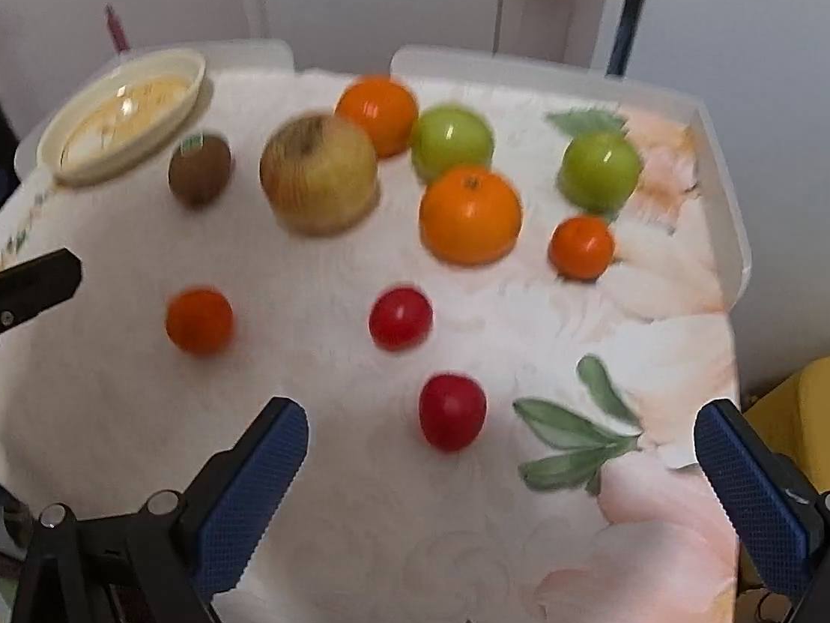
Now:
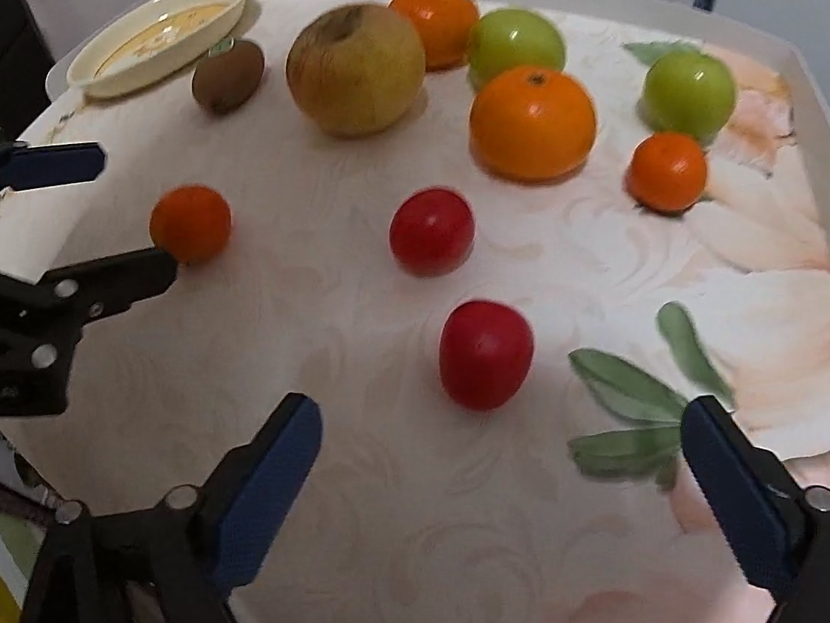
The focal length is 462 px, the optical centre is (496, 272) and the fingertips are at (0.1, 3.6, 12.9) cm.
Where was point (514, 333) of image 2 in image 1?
[471, 395]
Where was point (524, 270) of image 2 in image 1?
[473, 340]
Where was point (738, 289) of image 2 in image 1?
[642, 336]
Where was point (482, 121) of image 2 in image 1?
[429, 220]
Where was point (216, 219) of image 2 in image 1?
[222, 317]
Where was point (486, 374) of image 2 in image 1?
[454, 425]
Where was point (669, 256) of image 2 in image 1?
[585, 316]
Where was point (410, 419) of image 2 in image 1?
[403, 463]
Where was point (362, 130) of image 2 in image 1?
[330, 228]
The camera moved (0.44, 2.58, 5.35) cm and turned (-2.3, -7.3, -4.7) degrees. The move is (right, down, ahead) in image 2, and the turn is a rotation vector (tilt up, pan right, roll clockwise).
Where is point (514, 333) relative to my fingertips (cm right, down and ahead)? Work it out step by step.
Same point in image 1: (471, 395)
Lens distortion: too large to triangulate
Estimated depth ≈ 13.5 cm
Right of the camera = (x - centre x) * depth / focal length = (514 - 496) * 13.5 / 462 = 0.5 cm
Down from the camera = (y - centre y) * depth / focal length = (333 - 272) * 13.5 / 462 = 1.8 cm
From the fingertips = (right, down, depth) - fingertips = (0.5, 1.8, 13.5) - (0.1, 3.6, 12.9) = (0.4, -1.8, 0.6) cm
Between the fingers? maybe
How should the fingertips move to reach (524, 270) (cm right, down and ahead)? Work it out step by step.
Same point in image 1: (473, 340)
Lens distortion: small
Without the rotation = (473, 340) rotated by (2.3, 7.3, 4.7) degrees = (527, 322)
Shift in y = 322 - 270 = 52 px
Pixels from centre = 322 - 272 = 50 px
Depth = (focal length * move down - pixels from centre * move ahead) / shift = (462 * 2.58 - 50 * 5.35) / 52 = (1191.96 - 267.5) / 52 = 924.46 / 52 = 17.8 cm
Right of the camera = (x - centre x) * depth / focal length = (524 - 496) * 17.8 / 462 = 1.1 cm
Down from the camera = (y - centre y) * depth / focal length = (270 - 272) * 17.8 / 462 = -0.1 cm
From the fingertips = (right, down, depth) - fingertips = (1.1, -0.1, 17.8) - (0.1, 3.6, 12.9) = (1.0, -3.7, 4.9) cm
Between the fingers? no
